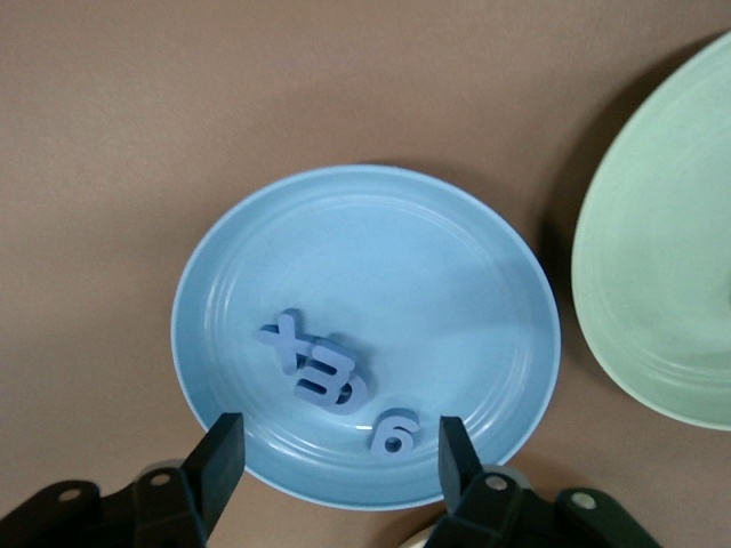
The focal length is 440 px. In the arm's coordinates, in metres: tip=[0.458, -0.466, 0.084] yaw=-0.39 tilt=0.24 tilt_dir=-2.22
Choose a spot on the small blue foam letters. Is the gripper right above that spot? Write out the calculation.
Small blue foam letters: pixel (324, 375)
Where the gripper would land: (359, 341)
Error right in the image ≈ -0.018 m
Error up in the image ≈ -0.013 m
Image right, in the arm's axes = (cos(yaw), sin(yaw)) = (cos(-0.39), sin(-0.39)) = (0.925, -0.380)
Image up, in the arm's axes = (-sin(yaw), cos(yaw)) = (0.380, 0.925)
Move = error right × image right + error up × image up = -0.018 × (0.925, -0.380) + (-0.013) × (0.380, 0.925) = (-0.022, -0.005) m
Target = tip + move = (0.458, -0.466) + (-0.022, -0.005) = (0.436, -0.471) m
Distance to move = √((-0.022)² + (-0.005)²) = 0.023 m
Lined up (within 0.02 m)? 0.023 ≥ 0.02, so no
